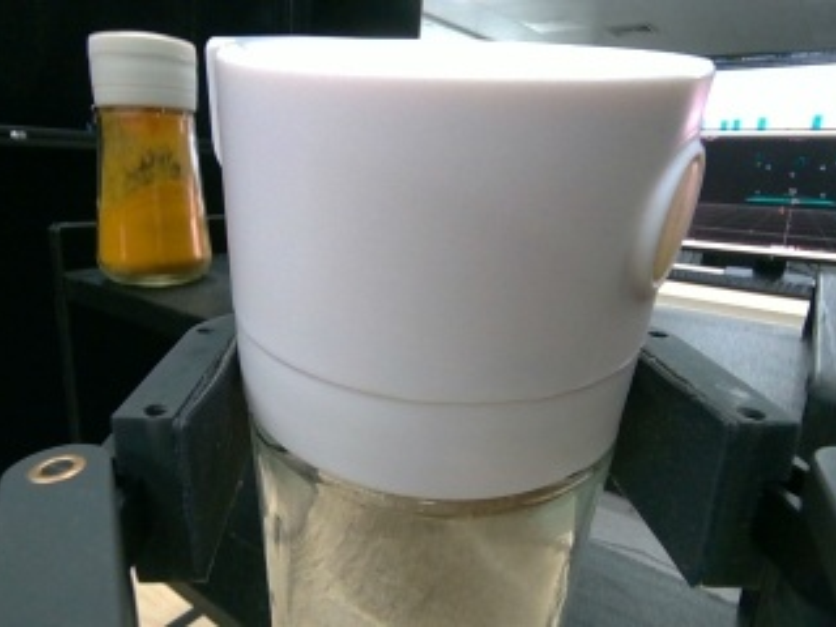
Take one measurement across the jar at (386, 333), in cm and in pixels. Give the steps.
Actual span ≈ 5.3 cm
Edge pixels: (239, 333), (646, 333)
Span in pixels = 646 - 239 = 407 px
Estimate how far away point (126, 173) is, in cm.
27.4
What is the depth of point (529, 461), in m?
0.069
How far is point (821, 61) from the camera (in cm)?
297.7
